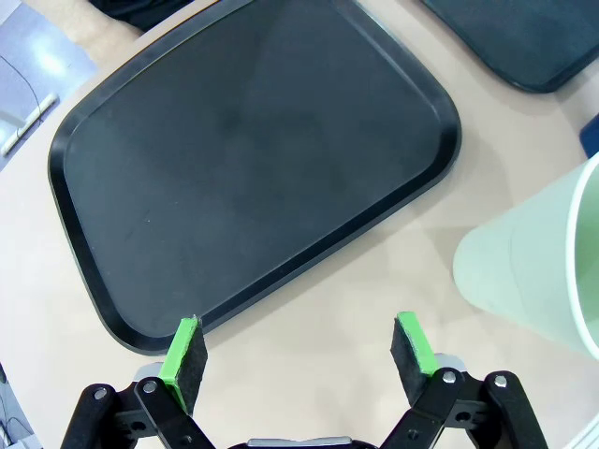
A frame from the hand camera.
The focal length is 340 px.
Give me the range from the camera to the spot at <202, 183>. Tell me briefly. Roughly 267 millimeters from the viewpoint.
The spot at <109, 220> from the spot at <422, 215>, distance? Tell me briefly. About 268 millimeters apart.
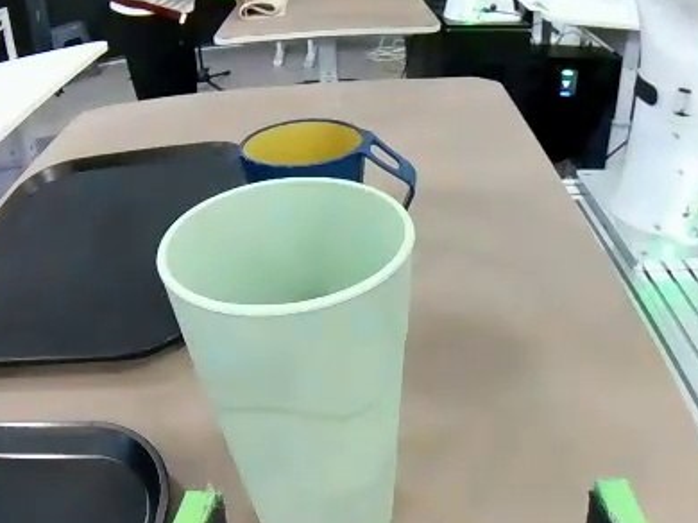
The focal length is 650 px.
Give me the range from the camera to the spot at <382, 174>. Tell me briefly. Roughly 623 millimeters from the viewpoint.
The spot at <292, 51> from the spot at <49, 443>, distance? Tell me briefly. About 4125 millimeters apart.
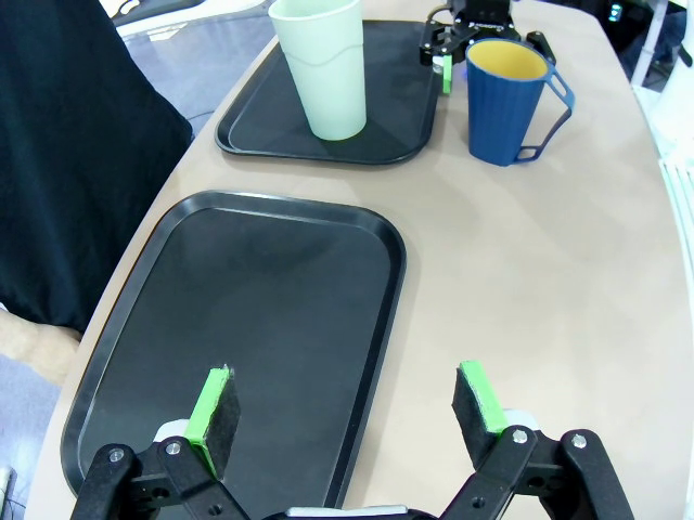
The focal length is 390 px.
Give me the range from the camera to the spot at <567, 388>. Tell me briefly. Roughly 266 millimeters from the viewpoint.
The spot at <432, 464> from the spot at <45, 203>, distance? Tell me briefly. About 442 millimeters apart.
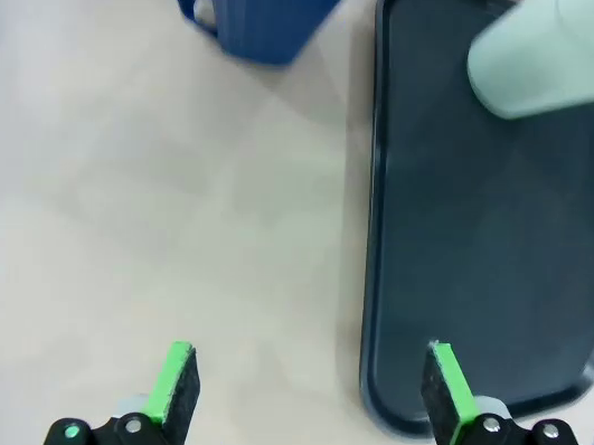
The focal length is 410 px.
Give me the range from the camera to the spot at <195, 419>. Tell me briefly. Roughly 235 millimeters from the viewpoint.
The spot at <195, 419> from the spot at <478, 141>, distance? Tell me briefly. About 276 millimeters apart.
